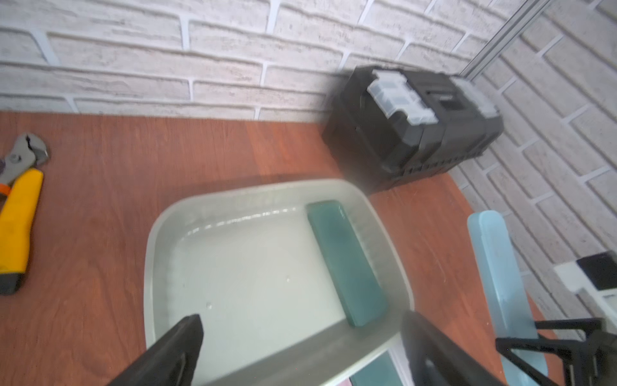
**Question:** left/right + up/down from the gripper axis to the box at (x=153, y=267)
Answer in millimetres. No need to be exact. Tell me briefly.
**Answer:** You'd move 173 millimeters left and 91 millimeters down.

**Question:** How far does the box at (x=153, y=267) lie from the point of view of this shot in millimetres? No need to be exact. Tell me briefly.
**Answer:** 248 millimeters from the camera.

